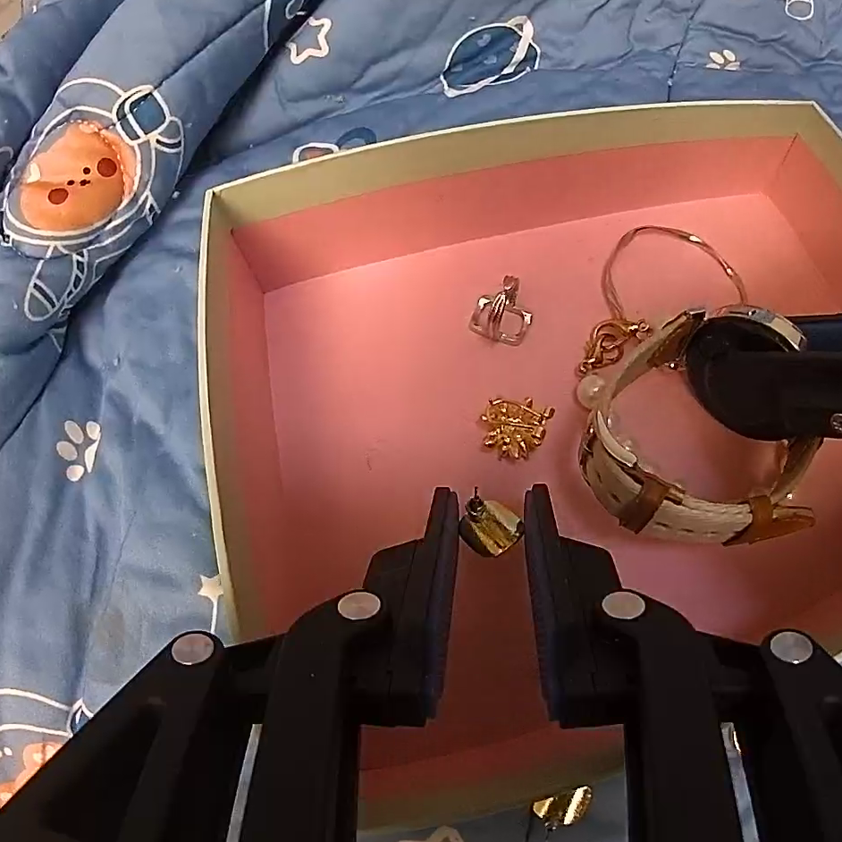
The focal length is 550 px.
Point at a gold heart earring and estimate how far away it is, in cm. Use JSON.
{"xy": [492, 530], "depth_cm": 12.9}
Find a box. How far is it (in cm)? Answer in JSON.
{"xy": [210, 296], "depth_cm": 11.1}
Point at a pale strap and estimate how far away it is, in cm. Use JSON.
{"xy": [684, 501], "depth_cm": 10.8}
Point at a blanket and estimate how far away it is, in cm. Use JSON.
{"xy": [49, 385], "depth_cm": 13.5}
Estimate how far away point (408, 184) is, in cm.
14.6
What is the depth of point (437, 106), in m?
0.21
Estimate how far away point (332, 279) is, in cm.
16.8
